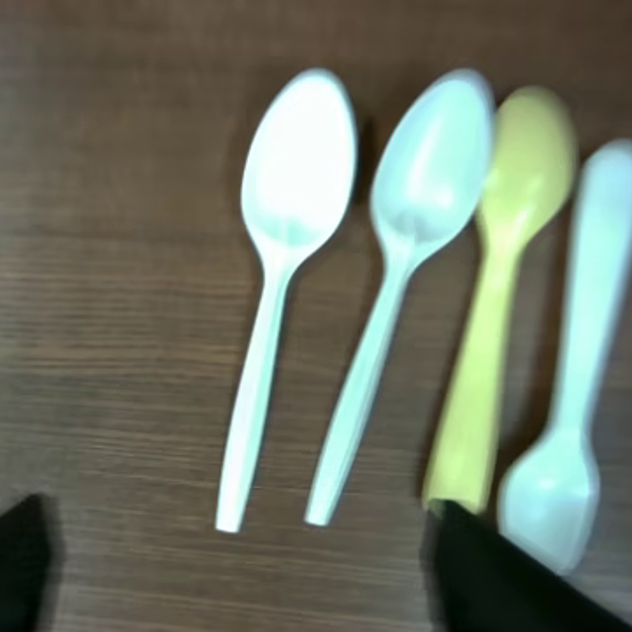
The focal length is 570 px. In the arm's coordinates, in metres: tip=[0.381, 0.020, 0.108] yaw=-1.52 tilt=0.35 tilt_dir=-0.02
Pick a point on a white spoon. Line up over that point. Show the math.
White spoon: at (299, 178)
Spot straight below the gripper: (233, 382)
Error right in the image ≈ 0.022 m
Error up in the image ≈ 0.073 m
Image right, in the arm's axes = (cos(yaw), sin(yaw)) = (cos(-1.52), sin(-1.52)) = (0.051, -0.999)
Image up, in the arm's axes = (-sin(yaw), cos(yaw)) = (0.999, 0.051)
Move = error right × image right + error up × image up = 0.022 × (0.051, -0.999) + 0.073 × (0.999, 0.051) = (0.074, -0.018) m
New position = tip + move = (0.381, 0.020) + (0.074, -0.018) = (0.455, 0.002) m
Distance to move = √(0.074² + (-0.018)²) = 0.076 m
Lined up before moving (within 0.02 m)? 0.076 ≥ 0.02, so no
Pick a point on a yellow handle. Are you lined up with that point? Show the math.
Yellow handle: at (462, 457)
Spot straight below the gripper: (233, 382)
Error right in the image ≈ 0.083 m
Error up in the image ≈ -0.025 m
Image right, in the arm's axes = (cos(yaw), sin(yaw)) = (cos(-1.52), sin(-1.52)) = (0.051, -0.999)
Image up, in the arm's axes = (-sin(yaw), cos(yaw)) = (0.999, 0.051)
Move = error right × image right + error up × image up = 0.083 × (0.051, -0.999) + (-0.025) × (0.999, 0.051) = (-0.021, -0.084) m
New position = tip + move = (0.381, 0.020) + (-0.021, -0.084) = (0.360, -0.064) m
Distance to move = √((-0.021)² + (-0.084)²) = 0.087 m
Lined up (within 0.02 m)? 0.087 ≥ 0.02, so no
